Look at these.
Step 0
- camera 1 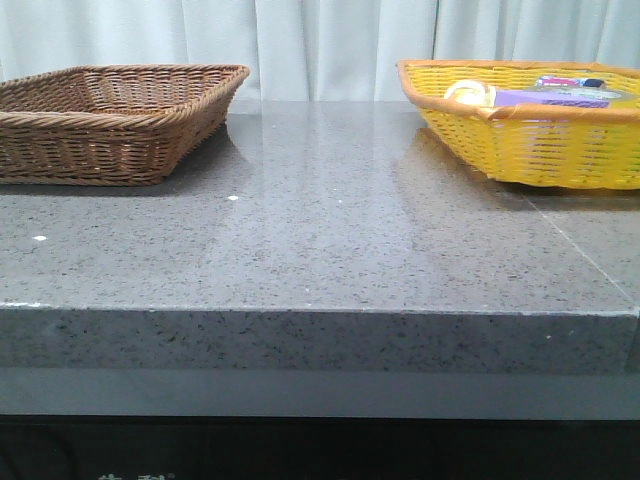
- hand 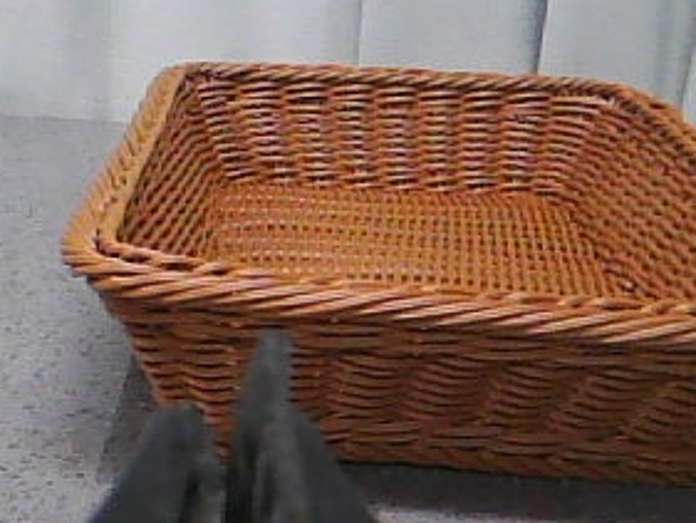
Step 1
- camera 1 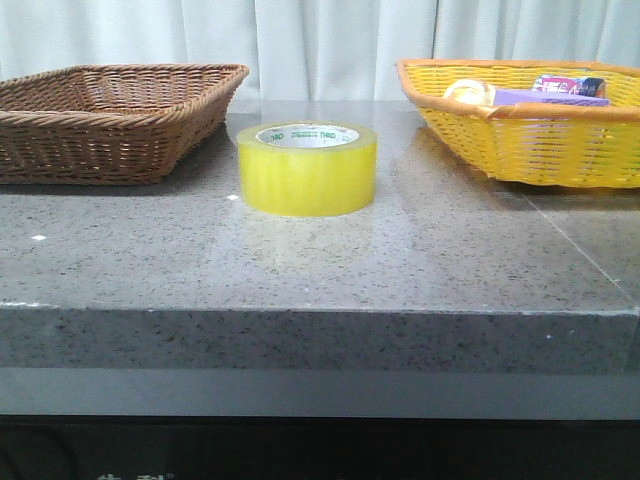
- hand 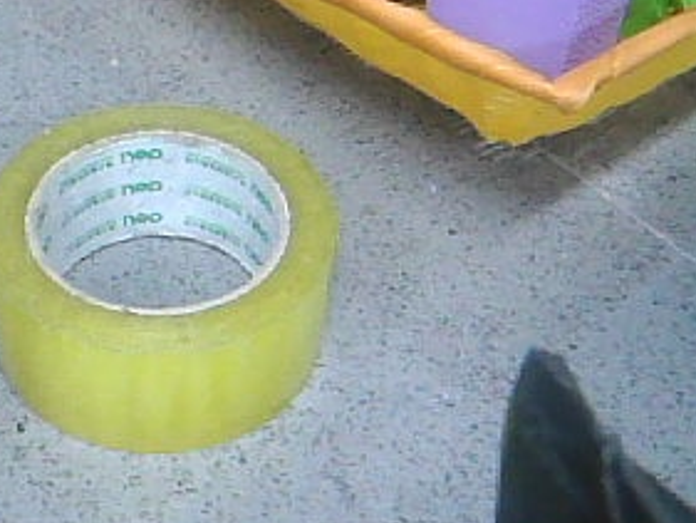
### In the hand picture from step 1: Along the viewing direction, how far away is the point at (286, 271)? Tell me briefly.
The camera is 36.5 centimeters from the point at (286, 271).

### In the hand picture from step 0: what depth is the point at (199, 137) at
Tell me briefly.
The point at (199, 137) sits about 59.9 centimeters away.

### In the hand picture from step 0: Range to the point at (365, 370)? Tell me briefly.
33.0 centimeters from the camera.

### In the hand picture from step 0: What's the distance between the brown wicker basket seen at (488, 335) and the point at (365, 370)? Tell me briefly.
My estimate is 3.5 centimeters.

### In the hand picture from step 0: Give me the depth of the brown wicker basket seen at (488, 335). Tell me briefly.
31.9 centimeters, roughly.

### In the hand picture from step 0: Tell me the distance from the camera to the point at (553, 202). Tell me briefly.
I'd estimate 62.2 centimeters.

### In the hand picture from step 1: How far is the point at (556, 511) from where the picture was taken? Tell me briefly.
It's 10.4 centimeters away.

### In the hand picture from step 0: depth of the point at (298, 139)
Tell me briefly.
Looks like 62.9 centimeters.

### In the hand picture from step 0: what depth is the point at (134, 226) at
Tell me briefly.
The point at (134, 226) sits about 39.9 centimeters away.

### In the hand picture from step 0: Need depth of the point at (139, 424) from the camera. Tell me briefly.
I'd say 38.0 centimeters.

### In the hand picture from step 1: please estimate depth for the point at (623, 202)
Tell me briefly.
Its depth is about 47.2 centimeters.

